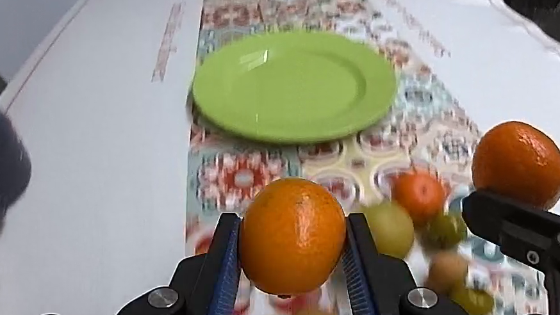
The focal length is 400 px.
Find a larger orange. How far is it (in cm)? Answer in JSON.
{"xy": [294, 225], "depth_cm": 9.8}
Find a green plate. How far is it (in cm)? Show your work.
Location: (287, 86)
Endpoints: (192, 87), (396, 87)
Span in pixels = 396 - 192 = 204 px
Real span ≈ 21.5 cm
Distance from the camera = focal length · real span / span in pixels = 400 · 21.5 / 204 = 42.2 cm
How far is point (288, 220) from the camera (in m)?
0.099
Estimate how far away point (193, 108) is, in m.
0.412
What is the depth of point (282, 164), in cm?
34.4
